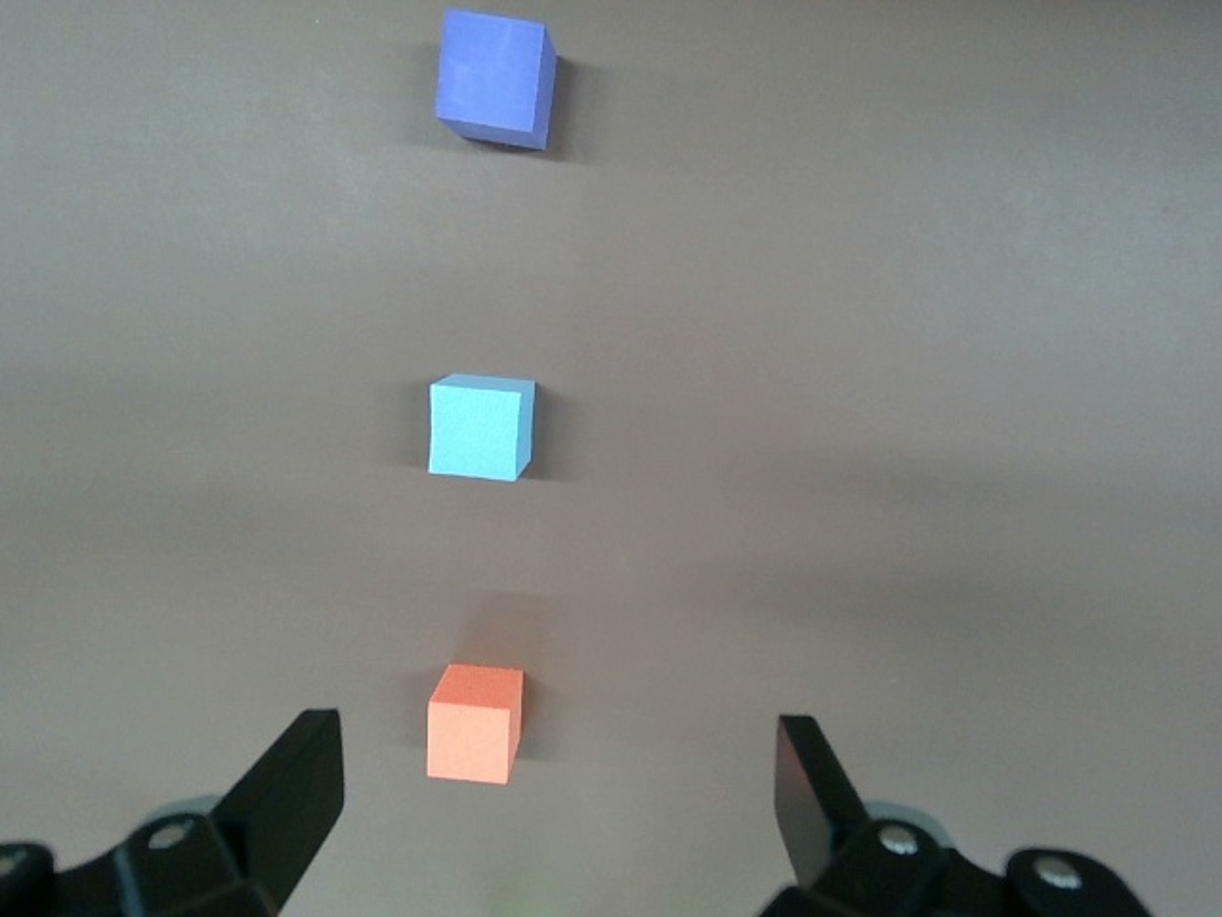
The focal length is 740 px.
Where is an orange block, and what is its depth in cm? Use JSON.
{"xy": [474, 726], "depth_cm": 54.3}
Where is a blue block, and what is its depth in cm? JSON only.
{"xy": [480, 426], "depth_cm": 48.0}
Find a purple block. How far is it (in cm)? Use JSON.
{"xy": [497, 77], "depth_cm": 43.4}
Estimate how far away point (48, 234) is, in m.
0.523
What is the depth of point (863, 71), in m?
0.482
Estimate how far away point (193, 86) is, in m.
0.497
